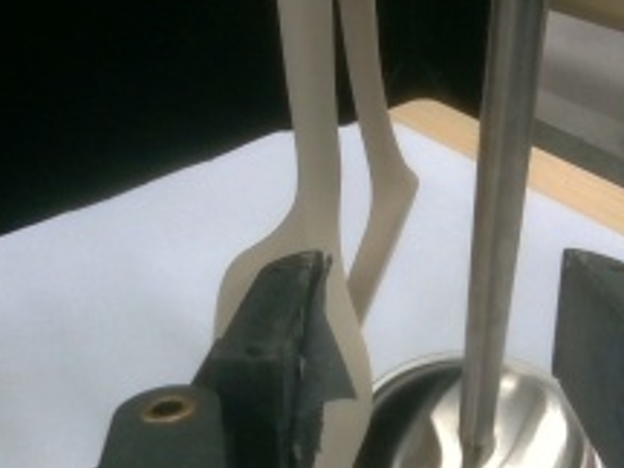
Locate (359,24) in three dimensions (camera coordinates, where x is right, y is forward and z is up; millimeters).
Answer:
(17, 215, 71)

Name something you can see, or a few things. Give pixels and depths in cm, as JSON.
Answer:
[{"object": "steel post", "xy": [504, 157], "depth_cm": 21.4}]

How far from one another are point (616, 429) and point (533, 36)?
0.147m

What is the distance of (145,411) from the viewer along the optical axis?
0.069 m

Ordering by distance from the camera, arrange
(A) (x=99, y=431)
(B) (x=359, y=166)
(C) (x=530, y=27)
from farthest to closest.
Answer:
(B) (x=359, y=166)
(A) (x=99, y=431)
(C) (x=530, y=27)

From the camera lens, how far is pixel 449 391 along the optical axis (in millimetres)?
366

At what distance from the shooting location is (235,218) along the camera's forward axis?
53.1 centimetres

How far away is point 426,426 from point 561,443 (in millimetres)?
76

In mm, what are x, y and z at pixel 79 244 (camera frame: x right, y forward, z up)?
(-181, 521, -9)

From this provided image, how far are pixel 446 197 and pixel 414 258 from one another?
85mm

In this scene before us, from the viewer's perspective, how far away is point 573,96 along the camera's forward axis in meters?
2.103

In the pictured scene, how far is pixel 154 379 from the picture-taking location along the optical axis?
1.328 feet

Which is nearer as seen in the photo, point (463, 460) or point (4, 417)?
point (463, 460)

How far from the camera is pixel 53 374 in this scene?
415 mm

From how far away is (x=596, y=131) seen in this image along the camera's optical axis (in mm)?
1907

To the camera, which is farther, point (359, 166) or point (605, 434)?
point (359, 166)

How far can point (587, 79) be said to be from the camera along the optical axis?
86.27 inches

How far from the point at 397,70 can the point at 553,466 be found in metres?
1.398
